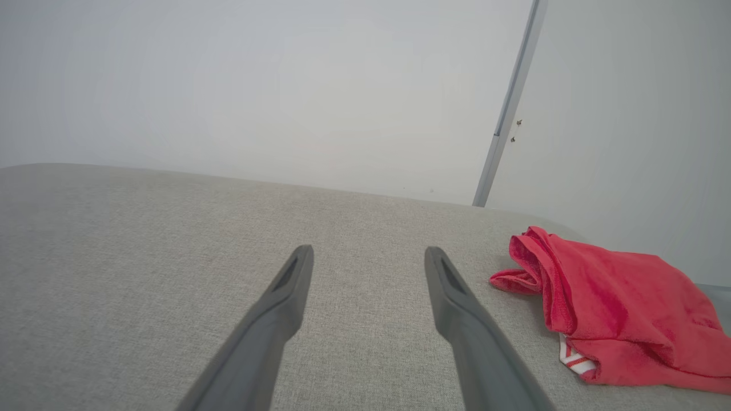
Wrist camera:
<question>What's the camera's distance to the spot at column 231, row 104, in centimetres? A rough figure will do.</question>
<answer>58 cm</answer>
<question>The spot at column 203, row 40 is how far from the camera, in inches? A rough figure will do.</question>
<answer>21 in</answer>
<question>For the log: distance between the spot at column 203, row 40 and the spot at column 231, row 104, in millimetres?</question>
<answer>121 mm</answer>
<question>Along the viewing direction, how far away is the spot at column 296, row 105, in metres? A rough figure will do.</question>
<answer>0.58 m</answer>
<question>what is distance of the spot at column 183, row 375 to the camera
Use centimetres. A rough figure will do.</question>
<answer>19 cm</answer>
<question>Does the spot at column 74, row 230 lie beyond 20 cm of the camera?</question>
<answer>yes</answer>
